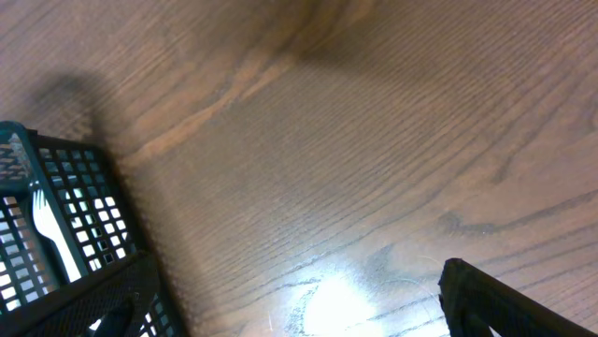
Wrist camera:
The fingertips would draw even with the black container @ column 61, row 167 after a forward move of 15.2 centimetres.
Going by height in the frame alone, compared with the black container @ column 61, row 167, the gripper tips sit lower.
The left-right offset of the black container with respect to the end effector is 19.5 centimetres left.
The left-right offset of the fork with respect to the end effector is 26.3 centimetres left.
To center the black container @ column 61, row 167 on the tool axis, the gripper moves 19.5 centimetres left and 3.2 centimetres down.
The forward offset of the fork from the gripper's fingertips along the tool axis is 18.7 centimetres.
